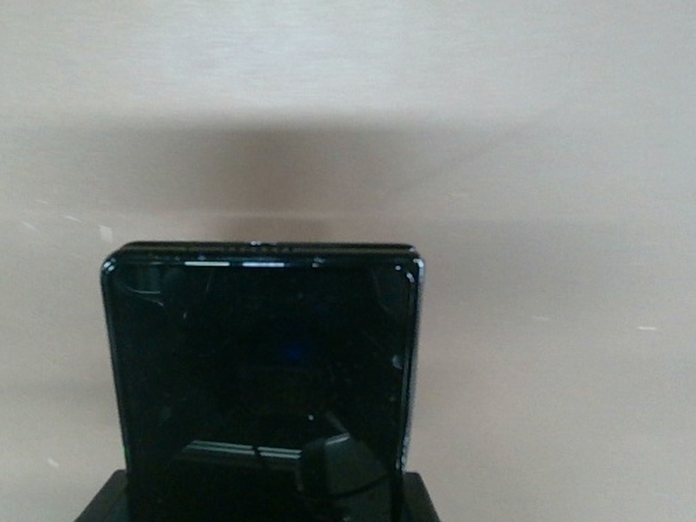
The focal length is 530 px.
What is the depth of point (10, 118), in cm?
18.3
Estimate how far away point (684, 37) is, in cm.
17.4
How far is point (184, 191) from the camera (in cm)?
19.2
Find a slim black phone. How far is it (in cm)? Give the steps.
Location: (265, 358)
Edges: (122, 432), (406, 435)
Apparent span = √((406 − 122)² + (435 − 432)²) = 284 px
Physical span ≈ 7.0 cm
Depth = focal length × physical span ÷ apparent span = 530 × 7.0 ÷ 284 = 13.1 cm
